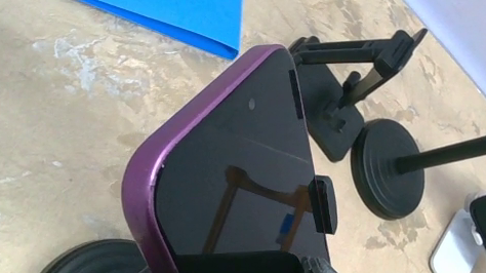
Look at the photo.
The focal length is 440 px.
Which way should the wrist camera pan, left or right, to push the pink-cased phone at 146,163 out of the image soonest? Right
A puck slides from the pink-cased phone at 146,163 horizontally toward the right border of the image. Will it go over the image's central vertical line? Yes
